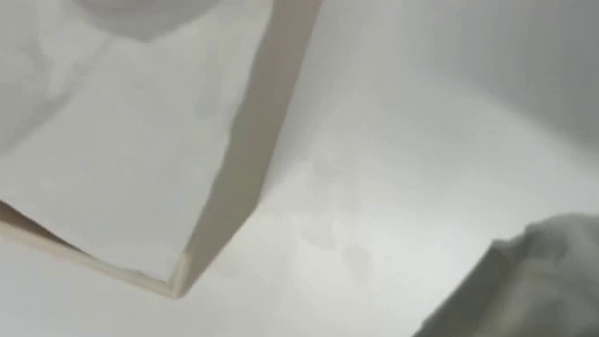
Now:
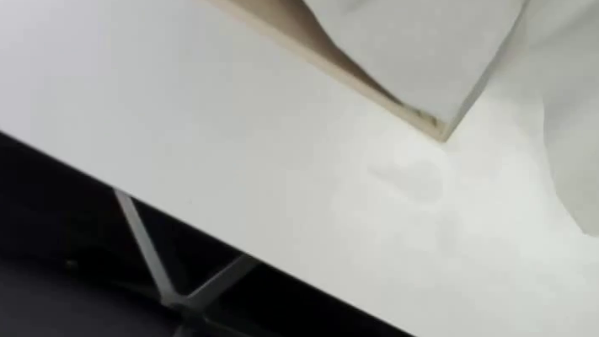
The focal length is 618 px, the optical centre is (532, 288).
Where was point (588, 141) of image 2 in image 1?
[398, 249]
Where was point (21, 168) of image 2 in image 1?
out of view
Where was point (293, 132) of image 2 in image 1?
[24, 275]
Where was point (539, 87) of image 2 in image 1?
[326, 195]
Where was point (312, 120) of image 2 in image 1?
[45, 258]
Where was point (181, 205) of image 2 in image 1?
out of view
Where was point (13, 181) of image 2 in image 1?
out of view
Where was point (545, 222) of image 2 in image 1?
out of view
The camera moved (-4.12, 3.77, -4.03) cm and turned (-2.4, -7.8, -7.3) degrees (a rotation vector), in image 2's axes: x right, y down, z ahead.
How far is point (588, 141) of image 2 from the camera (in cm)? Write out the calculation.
Match in image 1: (398, 249)
Lens distortion: small
Without the rotation = (398, 249) rotated by (2.4, 7.8, 7.3) degrees = (491, 213)
Disparity in x = 491 - 588 = -97 px
Pixels from centre = 491 - 532 = -41 px
Depth = (focal length * move right - pixels from centre * move ahead) / disparity = (618 * (-4.12) - (-41) * (-4.03)) / (-97) = (-2546.16 - 165.23) / (-97) = -2711.39 / (-97) = 28.0 cm
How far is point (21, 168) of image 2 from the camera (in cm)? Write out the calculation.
Match in image 1: out of view, so can't triangulate
Depth by eye ~ 114.1 cm
